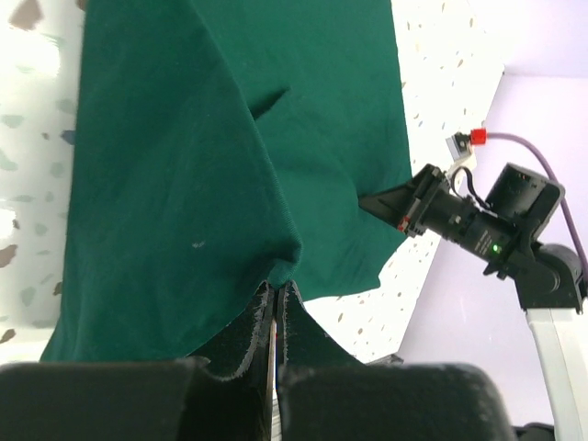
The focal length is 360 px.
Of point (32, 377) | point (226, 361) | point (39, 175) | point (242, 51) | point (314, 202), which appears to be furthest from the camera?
point (314, 202)

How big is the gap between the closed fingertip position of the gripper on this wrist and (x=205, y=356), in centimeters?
7.5

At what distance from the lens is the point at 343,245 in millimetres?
488

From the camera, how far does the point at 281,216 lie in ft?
0.566

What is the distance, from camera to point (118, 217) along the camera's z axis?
0.254m

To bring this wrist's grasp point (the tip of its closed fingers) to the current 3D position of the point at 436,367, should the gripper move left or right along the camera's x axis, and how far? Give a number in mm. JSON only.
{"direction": "right", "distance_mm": 21}

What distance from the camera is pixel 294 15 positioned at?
1.185ft

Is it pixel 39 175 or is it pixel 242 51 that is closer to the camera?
pixel 39 175

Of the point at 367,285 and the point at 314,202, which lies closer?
the point at 314,202

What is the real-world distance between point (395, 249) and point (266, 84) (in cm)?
43.3

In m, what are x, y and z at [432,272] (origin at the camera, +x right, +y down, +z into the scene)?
(0.323, 0.119, 0.872)

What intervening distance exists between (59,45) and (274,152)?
0.637 ft

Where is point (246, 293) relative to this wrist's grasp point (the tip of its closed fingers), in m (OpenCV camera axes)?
(-0.018, 0.011, 0.031)

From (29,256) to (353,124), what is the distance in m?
0.385

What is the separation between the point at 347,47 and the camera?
1.407ft

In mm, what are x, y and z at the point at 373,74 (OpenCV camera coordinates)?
(99, -200, 479)

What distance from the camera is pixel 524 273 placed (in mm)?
400

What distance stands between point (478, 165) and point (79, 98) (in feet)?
2.664

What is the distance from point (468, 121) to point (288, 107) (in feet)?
1.678

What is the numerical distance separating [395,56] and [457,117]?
270 mm

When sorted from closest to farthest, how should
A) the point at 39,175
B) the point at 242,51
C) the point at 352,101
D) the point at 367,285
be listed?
1. the point at 39,175
2. the point at 242,51
3. the point at 352,101
4. the point at 367,285

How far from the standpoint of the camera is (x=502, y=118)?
808 mm

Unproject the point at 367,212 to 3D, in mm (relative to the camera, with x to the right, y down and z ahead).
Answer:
(105, -17, 560)

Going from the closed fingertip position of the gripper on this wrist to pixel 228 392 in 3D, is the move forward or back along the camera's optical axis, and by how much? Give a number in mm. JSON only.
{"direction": "back", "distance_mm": 103}

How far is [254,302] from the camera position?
11.3 centimetres

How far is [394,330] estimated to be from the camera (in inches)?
32.80

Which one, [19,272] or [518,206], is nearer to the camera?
[19,272]
